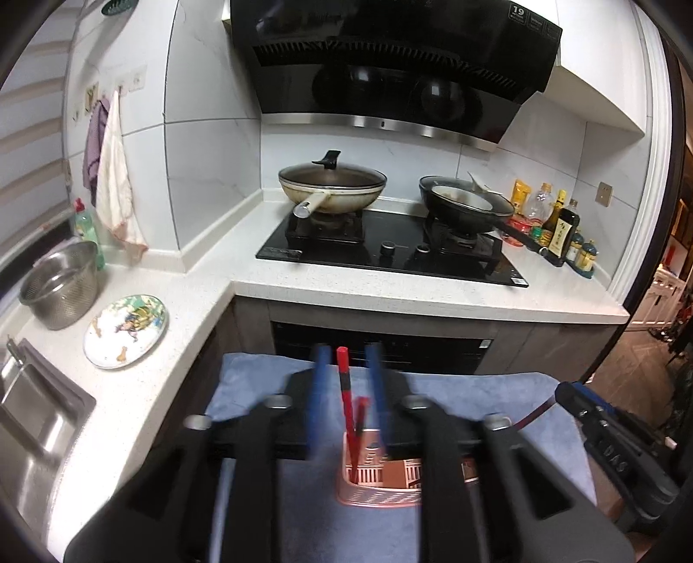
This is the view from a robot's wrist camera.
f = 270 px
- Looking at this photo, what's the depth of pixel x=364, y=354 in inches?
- Somewhere near 26.8in.
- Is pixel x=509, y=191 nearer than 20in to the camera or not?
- no
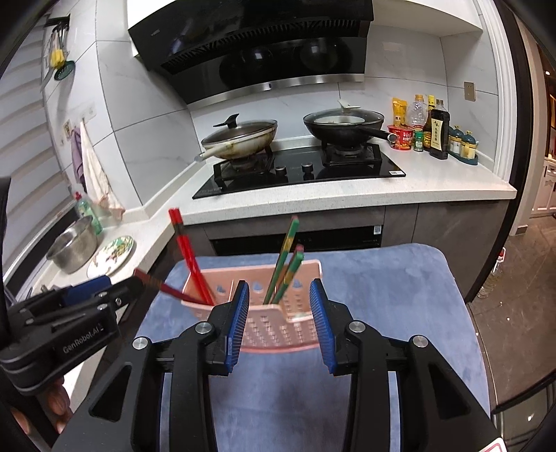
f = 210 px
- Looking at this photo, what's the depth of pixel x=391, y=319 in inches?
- Somewhere near 12.6in.
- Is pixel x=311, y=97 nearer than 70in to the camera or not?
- yes
